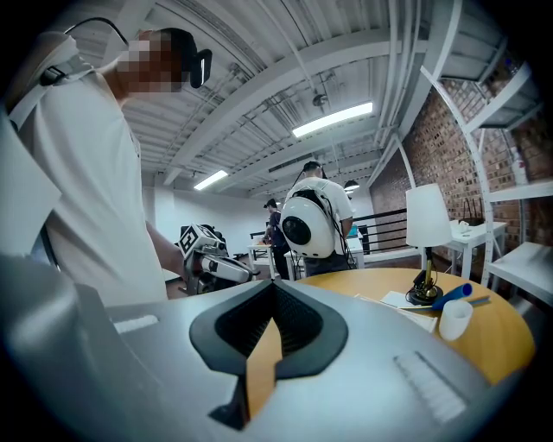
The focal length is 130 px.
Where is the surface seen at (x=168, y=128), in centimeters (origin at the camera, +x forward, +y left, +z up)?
(175.1, 205.8, 172.7)

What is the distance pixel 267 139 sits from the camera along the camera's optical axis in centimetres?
284.9

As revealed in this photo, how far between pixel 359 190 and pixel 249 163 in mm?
4282

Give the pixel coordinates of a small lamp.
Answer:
(426,290)

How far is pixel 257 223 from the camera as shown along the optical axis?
5.33 metres

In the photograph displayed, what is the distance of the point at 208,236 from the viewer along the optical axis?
29.6 cm

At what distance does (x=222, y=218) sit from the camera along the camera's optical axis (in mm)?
4506

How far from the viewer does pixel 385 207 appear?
12.778 ft

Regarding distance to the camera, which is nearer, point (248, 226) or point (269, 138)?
point (269, 138)

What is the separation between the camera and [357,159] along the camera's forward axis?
388.1 centimetres

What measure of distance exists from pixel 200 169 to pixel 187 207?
1319 mm

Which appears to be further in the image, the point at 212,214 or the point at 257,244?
the point at 212,214

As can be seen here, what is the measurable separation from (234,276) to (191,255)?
0.12 m

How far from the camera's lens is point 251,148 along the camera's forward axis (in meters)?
3.06

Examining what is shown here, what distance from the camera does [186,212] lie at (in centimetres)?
368.3

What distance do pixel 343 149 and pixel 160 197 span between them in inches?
224.04

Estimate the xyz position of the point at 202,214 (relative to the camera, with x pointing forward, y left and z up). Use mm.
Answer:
(4068, 2515, 134)

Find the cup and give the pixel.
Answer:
[455, 318]
